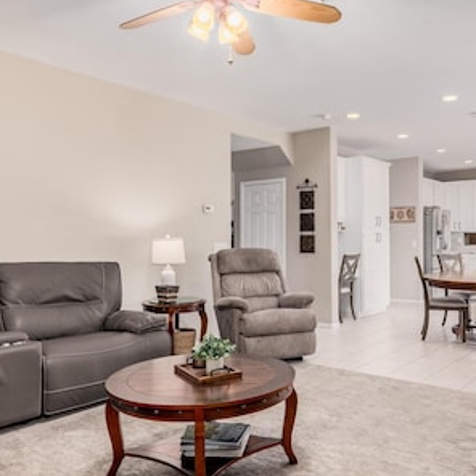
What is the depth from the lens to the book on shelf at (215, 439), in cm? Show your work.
Opposite edges: (180, 439), (249, 439)
Real span across the line of sight ≈ 33.7 cm
Span in the image = 249 - 180 = 69 px
Focal length ≈ 500 px
Distance = focal length * real span / span in the image = 500 * 33.7 / 69 = 244.2 cm
